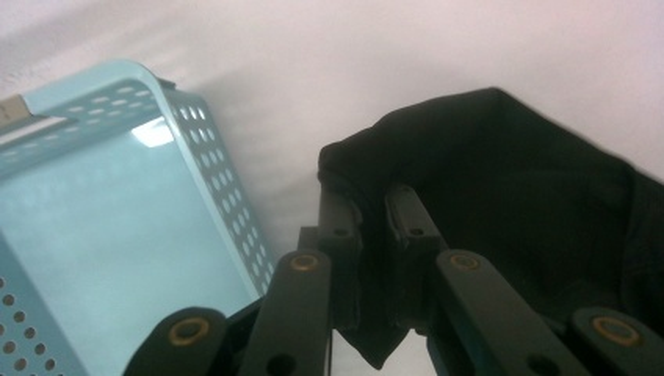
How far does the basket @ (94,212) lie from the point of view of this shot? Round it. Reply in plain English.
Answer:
Seen from the camera, the basket @ (94,212) lies at a depth of 26 cm.
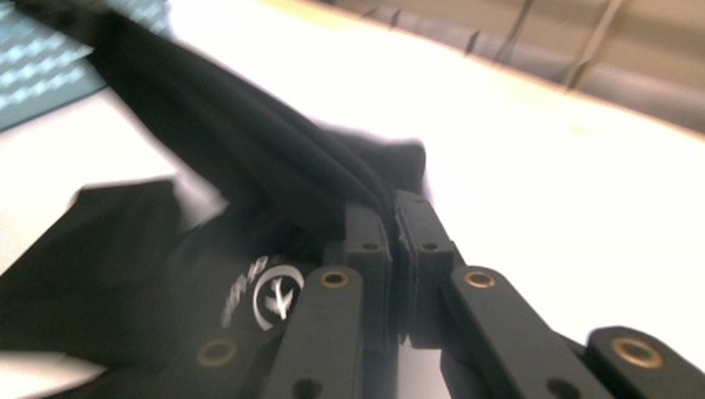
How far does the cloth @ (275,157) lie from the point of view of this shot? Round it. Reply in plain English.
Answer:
Seen from the camera, the cloth @ (275,157) lies at a depth of 17 cm.
